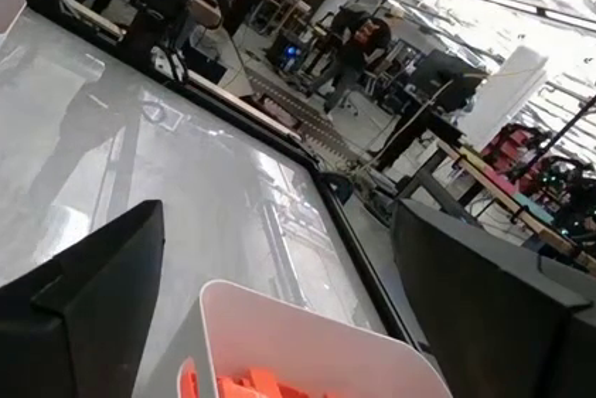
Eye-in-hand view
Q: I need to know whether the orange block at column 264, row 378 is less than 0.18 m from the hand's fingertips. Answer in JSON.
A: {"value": false}
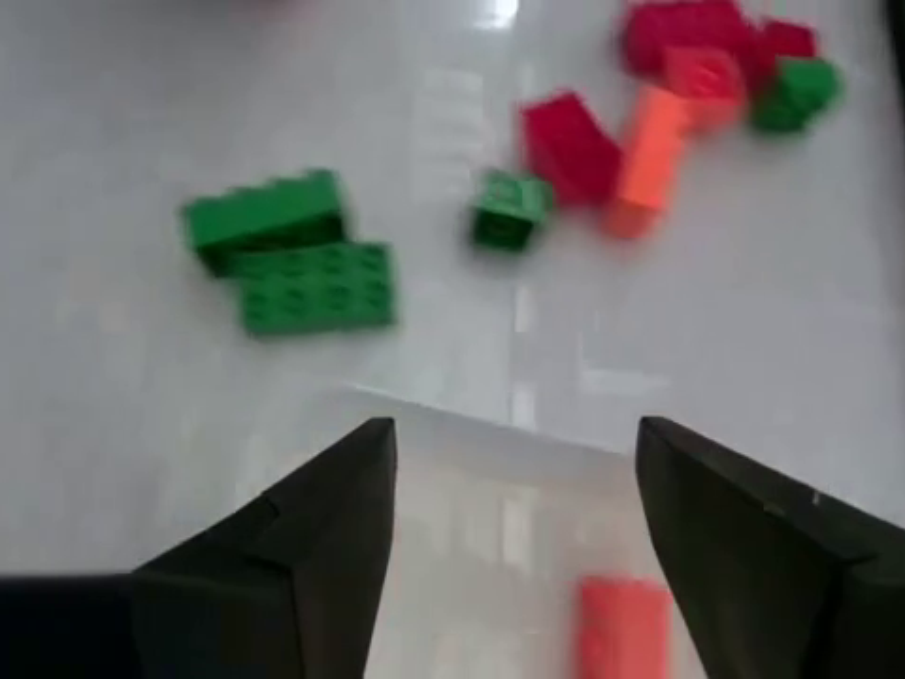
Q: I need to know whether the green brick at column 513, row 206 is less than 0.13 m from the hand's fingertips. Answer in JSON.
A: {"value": false}
